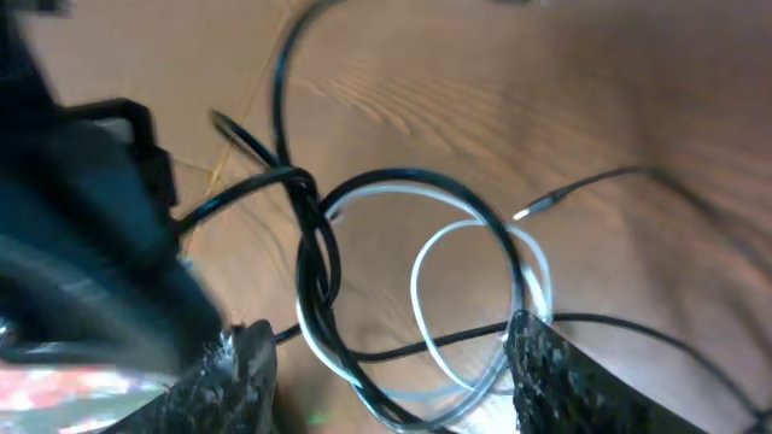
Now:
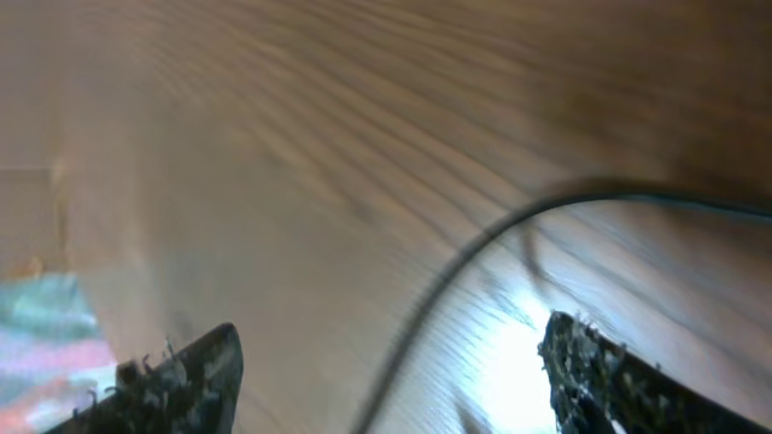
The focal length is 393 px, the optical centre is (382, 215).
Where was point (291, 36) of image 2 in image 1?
[506, 89]
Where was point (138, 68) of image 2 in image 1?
[353, 103]
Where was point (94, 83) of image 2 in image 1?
[299, 112]
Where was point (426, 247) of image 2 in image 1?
[586, 202]
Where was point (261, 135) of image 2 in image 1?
[463, 143]
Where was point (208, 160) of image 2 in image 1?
[405, 160]
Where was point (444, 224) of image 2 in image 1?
[602, 188]
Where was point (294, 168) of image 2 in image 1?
[488, 162]
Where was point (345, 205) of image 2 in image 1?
[526, 182]
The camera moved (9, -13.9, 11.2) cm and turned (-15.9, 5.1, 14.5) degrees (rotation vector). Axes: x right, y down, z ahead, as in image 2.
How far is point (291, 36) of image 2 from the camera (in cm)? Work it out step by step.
In image 1: (506, 89)
Lens distortion: small
Corrected for the turn = (506, 89) rotated by (15.9, -5.1, -14.5) degrees = (430, -69)
Shift in x = 430 - 291 = 139 px
Pixels from centre = 430 - 382 = 48 px
Depth = (focal length × move right - pixels from centre × move ahead) / shift = (393 × 9 - 48 × 11.2) / 139 = (3537 - 537.6) / 139 = 2999.4 / 139 = 21.6 cm
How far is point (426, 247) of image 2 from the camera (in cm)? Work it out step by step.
In image 1: (586, 202)
Lens distortion: small
Corrected for the turn = (586, 202) rotated by (15.9, -5.1, -14.5) degrees = (532, 44)
Shift in y = 44 - 247 = -203 px
Pixels from centre = 44 - 215 = -171 px
Depth = (focal length × move down - pixels from centre × move ahead) / shift = (393 × (-13.9) - (-171) × 11.2) / (-203) = (-5462.7 - (-1915.2)) / (-203) = -3547.5 / (-203) = 17.5 cm
